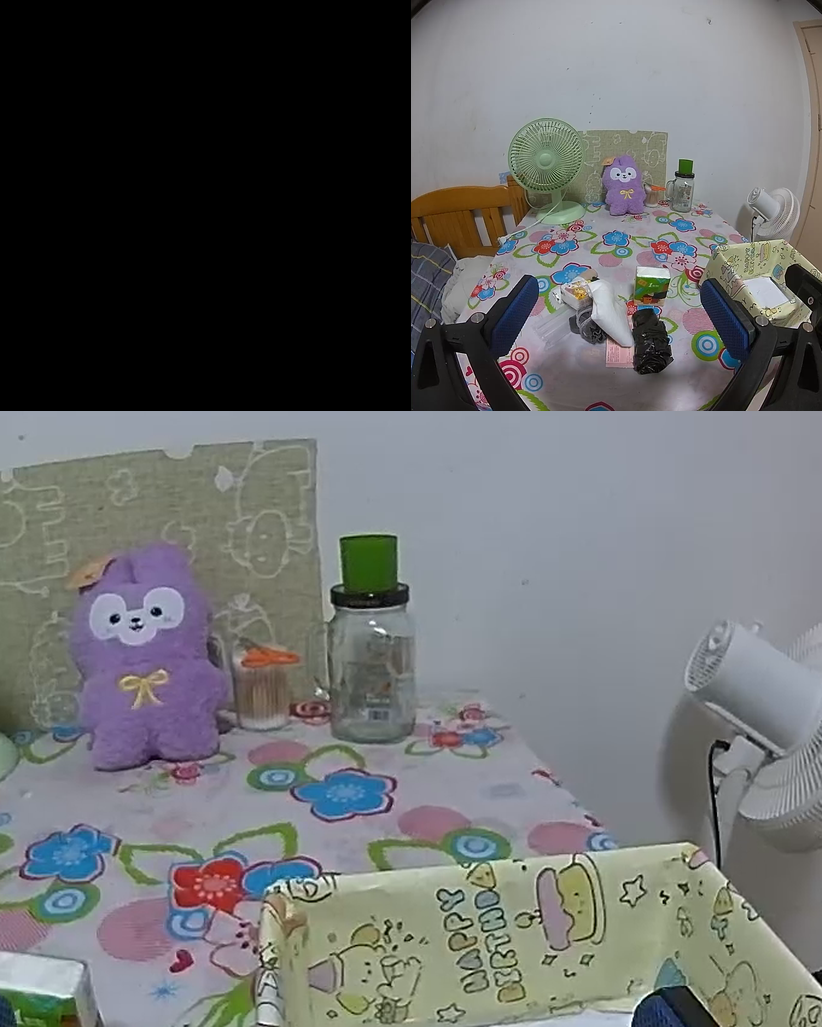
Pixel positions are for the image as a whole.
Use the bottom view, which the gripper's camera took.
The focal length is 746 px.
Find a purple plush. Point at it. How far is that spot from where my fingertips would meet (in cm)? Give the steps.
Where the fingertips would meet: at (327, 985), depth ≈ 12.9 cm
Purple plush: at (150, 660), depth ≈ 66.4 cm
Forward = object depth - fingertip depth = 66.4 - 12.9 = 53.5 cm
Right of the fingertips ≈ -15.8 cm
Down from the fingertips ≈ -14.6 cm
Distance = √(forward² + right² + down²) = √(53.5² + (-15.8)² + (-14.6)²) = 57.7 cm
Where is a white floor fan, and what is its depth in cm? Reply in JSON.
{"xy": [805, 726], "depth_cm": 70.0}
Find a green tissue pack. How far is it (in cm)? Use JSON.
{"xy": [48, 1016], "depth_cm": 29.2}
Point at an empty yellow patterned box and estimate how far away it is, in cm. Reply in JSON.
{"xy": [552, 920], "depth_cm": 31.5}
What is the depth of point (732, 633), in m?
0.701
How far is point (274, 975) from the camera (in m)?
0.251
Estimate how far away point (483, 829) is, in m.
0.543
